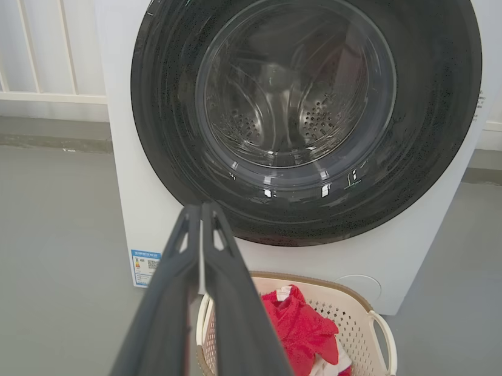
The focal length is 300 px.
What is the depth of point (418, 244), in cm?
49.8
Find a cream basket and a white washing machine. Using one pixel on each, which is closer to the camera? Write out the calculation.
Cream basket: at (335, 300), depth ≈ 50.9 cm
White washing machine: at (305, 61), depth ≈ 42.3 cm
Depths: 42.3 < 50.9
Answer: white washing machine
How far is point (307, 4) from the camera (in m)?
0.369
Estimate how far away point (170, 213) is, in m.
0.527
